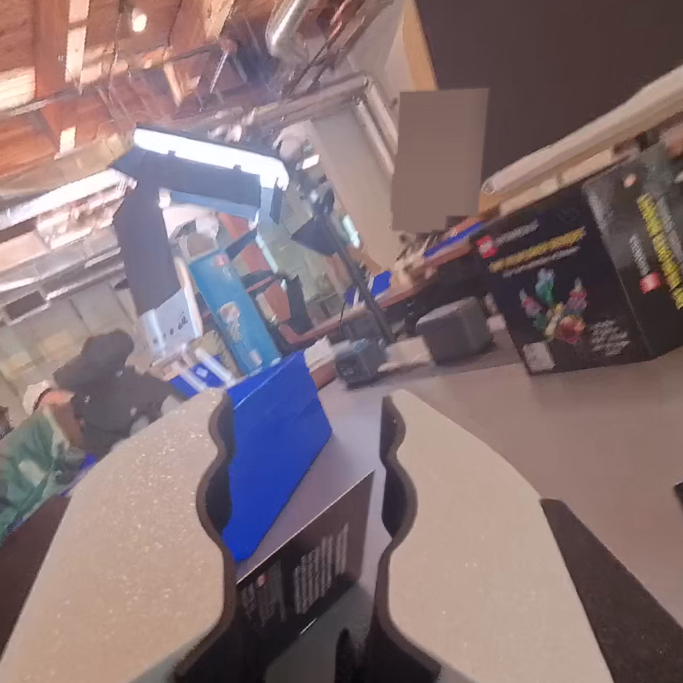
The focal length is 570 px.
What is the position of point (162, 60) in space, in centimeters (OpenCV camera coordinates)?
(-156.0, -232.9, 520.8)

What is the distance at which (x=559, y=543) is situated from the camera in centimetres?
8.3

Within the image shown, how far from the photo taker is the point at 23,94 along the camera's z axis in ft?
16.194

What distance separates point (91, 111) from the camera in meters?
5.187

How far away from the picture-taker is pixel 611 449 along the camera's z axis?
1.048 feet

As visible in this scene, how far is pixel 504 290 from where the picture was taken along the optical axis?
1.611 feet

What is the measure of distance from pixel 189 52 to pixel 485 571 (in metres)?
5.646

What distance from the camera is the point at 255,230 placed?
1114 millimetres

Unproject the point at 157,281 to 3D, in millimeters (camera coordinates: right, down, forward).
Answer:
(-492, -143, 1510)

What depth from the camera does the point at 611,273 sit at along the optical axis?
0.412 metres

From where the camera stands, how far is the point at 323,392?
0.951 meters

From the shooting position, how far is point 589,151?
0.511 m

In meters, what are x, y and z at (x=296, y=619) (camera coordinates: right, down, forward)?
(-0.023, 0.141, 0.265)

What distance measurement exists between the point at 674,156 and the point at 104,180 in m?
4.667
